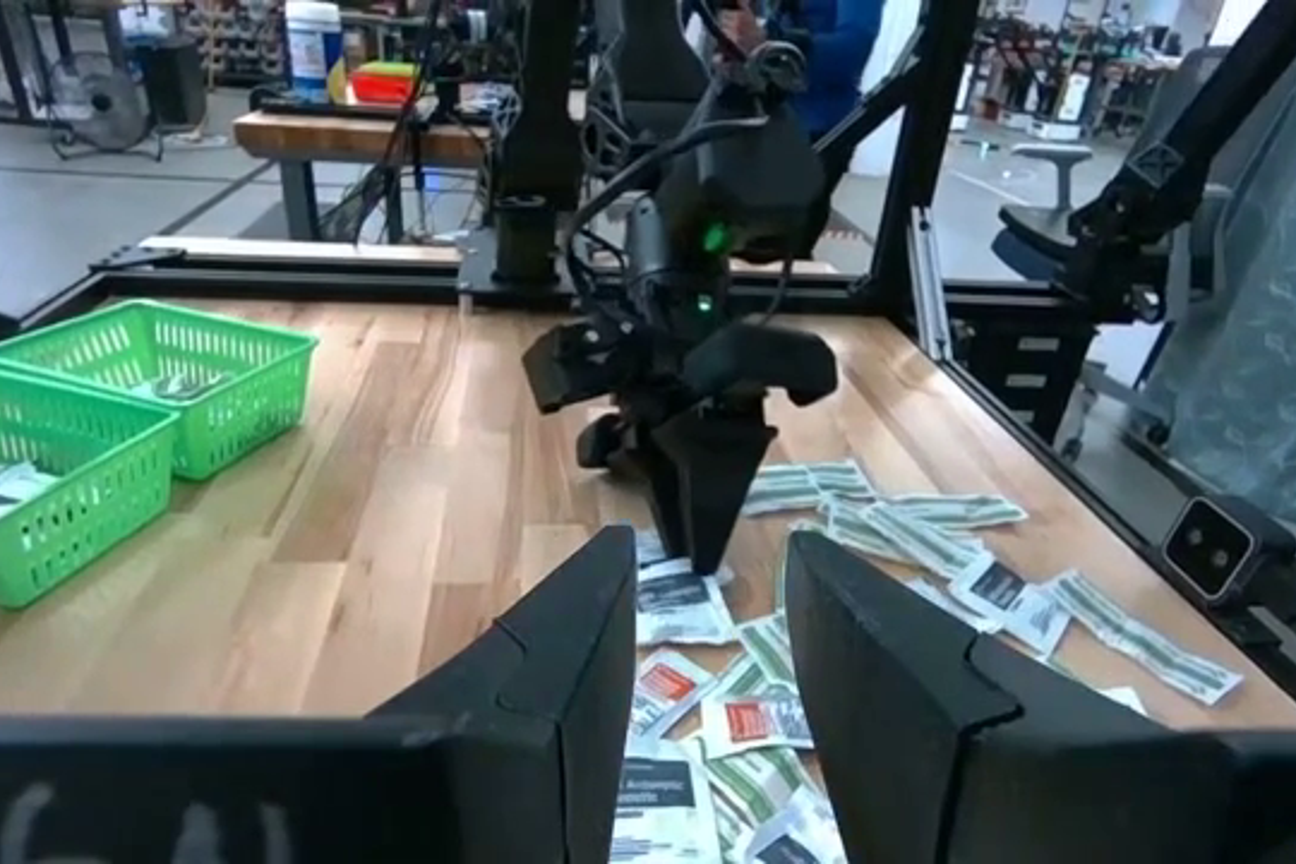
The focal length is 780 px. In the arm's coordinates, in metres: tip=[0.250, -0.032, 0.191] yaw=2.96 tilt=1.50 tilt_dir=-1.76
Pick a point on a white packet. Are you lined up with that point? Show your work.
White packet: at (663, 817)
Going straight down, the gripper lands: below the picture
Gap right in the picture ≈ 0.005 m
Gap up in the picture ≈ 0.113 m
Picture right, in the arm's axes = (cos(yaw), sin(yaw)) = (cos(2.96), sin(2.96)) = (-0.984, 0.181)
Picture up, in the arm's axes = (-sin(yaw), cos(yaw)) = (-0.181, -0.984)
Move = gap right × picture right + gap up × picture up = 0.005 × (-0.984, 0.181) + 0.113 × (-0.181, -0.984) = (-0.025, -0.110) m
New position = tip + move = (0.250, -0.032) + (-0.025, -0.110) = (0.225, -0.142) m
Distance to move = √((-0.025)² + (-0.110)²) = 0.113 m
Lined up (within 0.02 m)? 0.113 ≥ 0.02, so no
